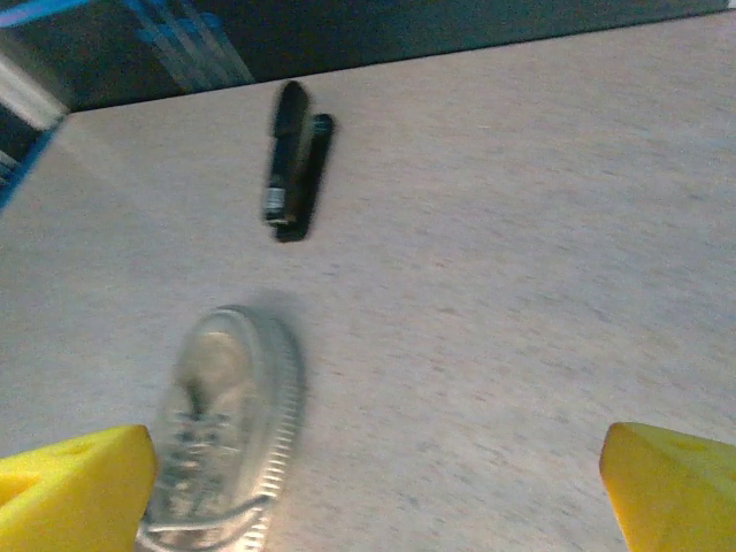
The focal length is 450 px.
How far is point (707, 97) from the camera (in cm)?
33.0
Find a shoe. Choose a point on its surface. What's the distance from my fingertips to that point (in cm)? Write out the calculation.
Where the fingertips would meet: at (376, 447), depth ≈ 9.3 cm
Shoe: at (223, 431), depth ≈ 29.2 cm
Forward = object depth − fingertip depth = 29.2 − 9.3 = 19.9 cm
Right of the fingertips ≈ -9.7 cm
Down from the fingertips ≈ 6.4 cm
Straight-line distance = √(forward² + right² + down²) = √(19.9² + (-9.7)² + 6.4²) = 23.0 cm
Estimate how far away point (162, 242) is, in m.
0.488
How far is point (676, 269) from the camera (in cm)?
28.2
